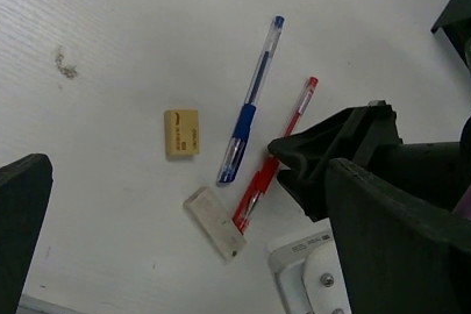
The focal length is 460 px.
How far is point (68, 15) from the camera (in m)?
0.30
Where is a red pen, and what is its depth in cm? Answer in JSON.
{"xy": [262, 178], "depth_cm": 35.3}
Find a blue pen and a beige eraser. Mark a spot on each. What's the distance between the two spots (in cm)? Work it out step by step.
Blue pen: at (234, 155), depth ≈ 34.2 cm
Beige eraser: at (182, 122), depth ≈ 31.8 cm
Difference across the image ≈ 4.6 cm
Depth difference = 34.2 - 31.8 = 2.4 cm
Distance = √(difference across the image² + depth difference²) = √(4.6² + 2.4²) = 5.2 cm
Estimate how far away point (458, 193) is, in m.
0.22
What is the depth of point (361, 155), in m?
0.26
